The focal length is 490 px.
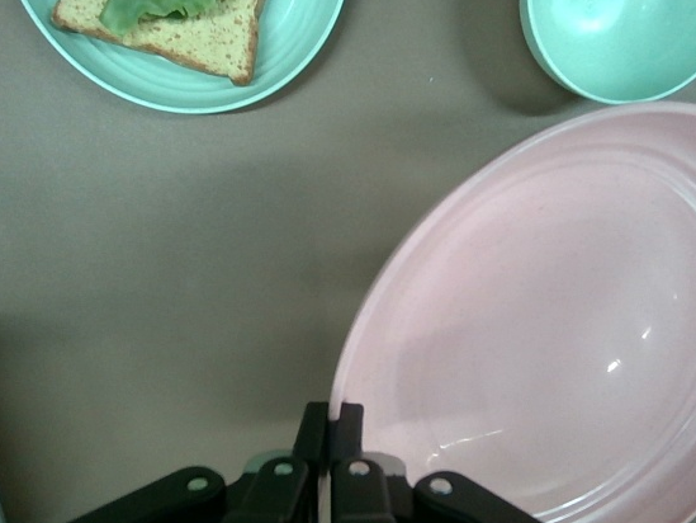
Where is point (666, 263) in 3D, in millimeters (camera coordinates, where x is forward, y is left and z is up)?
(164, -109, -1)

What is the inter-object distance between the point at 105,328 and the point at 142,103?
0.17m

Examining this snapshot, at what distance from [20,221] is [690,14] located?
1.515ft

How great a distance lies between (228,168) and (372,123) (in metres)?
0.10

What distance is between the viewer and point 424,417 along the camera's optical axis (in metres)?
0.17

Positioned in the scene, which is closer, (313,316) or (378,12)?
(378,12)

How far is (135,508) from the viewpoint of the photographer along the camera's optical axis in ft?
0.34

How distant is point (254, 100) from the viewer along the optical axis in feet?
1.02

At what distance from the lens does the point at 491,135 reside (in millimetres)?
347

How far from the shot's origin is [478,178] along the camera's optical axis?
0.13 metres

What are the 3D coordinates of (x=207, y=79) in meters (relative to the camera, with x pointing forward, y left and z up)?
(0.317, 0.090, 0.116)

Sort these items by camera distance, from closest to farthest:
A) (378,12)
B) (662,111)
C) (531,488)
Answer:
(662,111) → (531,488) → (378,12)

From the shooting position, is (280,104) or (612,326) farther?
(280,104)

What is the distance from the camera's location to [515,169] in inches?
5.28

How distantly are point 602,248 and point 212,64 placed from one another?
0.820 ft

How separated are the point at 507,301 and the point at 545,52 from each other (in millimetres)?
197

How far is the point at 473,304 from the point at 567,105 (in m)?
0.25

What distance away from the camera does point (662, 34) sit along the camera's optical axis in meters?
0.31

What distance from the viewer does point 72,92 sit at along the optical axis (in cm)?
32.3

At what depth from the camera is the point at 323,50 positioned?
32.5 cm

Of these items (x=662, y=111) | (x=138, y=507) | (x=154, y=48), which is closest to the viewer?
(x=138, y=507)

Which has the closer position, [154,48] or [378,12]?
[154,48]

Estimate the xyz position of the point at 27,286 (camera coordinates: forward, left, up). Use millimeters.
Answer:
(357, 230, -18)
